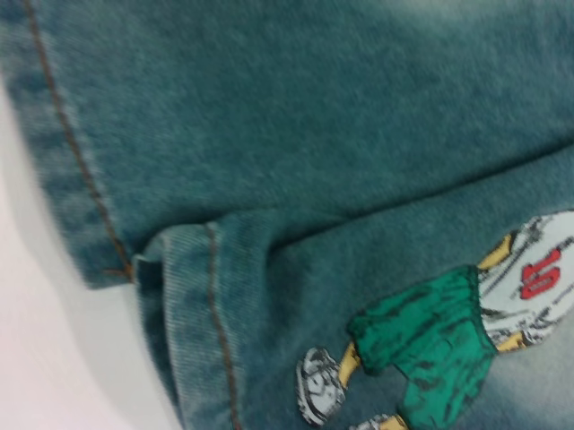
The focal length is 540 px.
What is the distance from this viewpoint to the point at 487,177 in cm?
21.2

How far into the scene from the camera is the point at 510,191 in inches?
8.05

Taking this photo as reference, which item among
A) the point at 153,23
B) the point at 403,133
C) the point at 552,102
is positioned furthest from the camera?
the point at 552,102

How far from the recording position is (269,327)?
0.569 feet

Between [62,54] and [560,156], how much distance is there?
0.186 m

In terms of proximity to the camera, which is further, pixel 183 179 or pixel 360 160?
pixel 360 160

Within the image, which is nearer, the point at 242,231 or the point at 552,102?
the point at 242,231

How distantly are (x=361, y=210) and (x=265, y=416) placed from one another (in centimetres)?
7.7

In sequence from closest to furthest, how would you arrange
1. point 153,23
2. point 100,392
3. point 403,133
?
1. point 100,392
2. point 153,23
3. point 403,133

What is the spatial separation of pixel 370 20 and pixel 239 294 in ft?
0.420

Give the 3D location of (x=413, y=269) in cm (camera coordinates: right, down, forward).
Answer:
(4.7, 1.8, 19.5)

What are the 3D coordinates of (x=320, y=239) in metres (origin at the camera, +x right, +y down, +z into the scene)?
(0.013, 0.007, 0.177)

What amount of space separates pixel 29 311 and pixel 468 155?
0.171 metres

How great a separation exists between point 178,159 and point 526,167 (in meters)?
0.132

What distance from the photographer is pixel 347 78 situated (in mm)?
215

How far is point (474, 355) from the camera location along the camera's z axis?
21.5cm

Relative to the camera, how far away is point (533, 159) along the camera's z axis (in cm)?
22.7

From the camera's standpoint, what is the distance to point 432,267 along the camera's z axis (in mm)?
198

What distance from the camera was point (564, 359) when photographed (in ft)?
0.771

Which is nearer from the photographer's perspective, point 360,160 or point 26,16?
point 26,16

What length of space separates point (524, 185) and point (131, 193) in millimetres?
142

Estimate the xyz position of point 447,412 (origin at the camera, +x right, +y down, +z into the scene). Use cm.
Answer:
(6.3, 7.3, 20.8)

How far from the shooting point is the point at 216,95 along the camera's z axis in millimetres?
192
